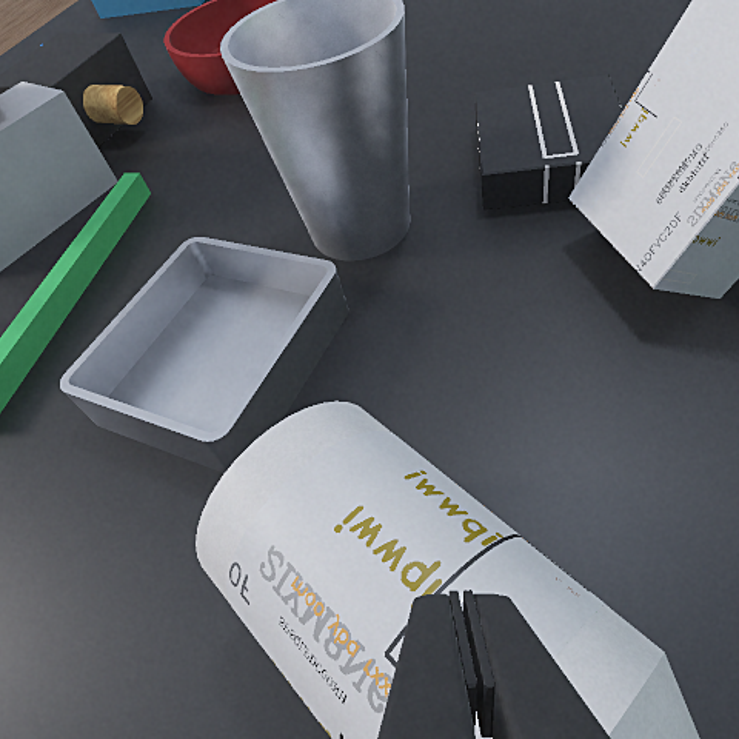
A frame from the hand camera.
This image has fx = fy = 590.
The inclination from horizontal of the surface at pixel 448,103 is 0°.
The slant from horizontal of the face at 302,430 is 16°.
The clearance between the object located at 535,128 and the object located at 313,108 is 3cm.
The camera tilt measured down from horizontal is 50°.
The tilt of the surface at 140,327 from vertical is 0°.
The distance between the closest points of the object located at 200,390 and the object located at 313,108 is 2cm.
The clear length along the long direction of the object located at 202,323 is 9cm.
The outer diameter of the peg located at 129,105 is 2cm.
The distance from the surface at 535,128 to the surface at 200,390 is 20cm.
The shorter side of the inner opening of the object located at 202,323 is 7cm.
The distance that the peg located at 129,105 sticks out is 3cm.
